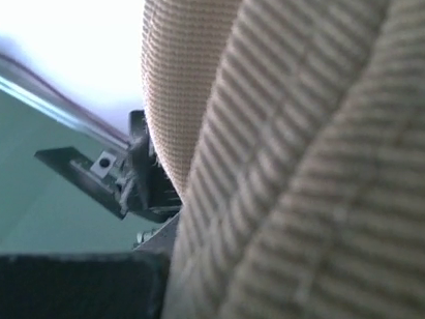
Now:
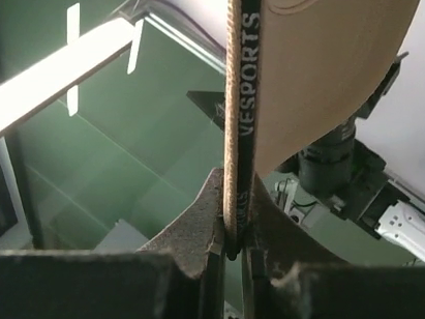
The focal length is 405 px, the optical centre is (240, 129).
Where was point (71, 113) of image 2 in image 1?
out of view
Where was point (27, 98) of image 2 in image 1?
out of view
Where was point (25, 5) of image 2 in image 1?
out of view
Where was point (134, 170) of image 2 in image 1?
out of view
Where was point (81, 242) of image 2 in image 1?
out of view
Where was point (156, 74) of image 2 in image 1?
out of view
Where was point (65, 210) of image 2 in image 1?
out of view
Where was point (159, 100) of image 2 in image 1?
out of view
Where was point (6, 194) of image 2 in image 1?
out of view
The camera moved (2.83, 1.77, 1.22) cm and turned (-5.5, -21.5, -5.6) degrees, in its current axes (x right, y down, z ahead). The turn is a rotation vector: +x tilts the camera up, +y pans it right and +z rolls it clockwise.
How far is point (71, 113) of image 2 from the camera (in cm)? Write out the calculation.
In image 1: out of view, so can't triangulate
Depth by eye ~ 206.2 cm
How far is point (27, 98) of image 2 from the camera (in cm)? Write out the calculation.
In image 1: out of view, so can't triangulate
Depth by eye ~ 72.0 cm
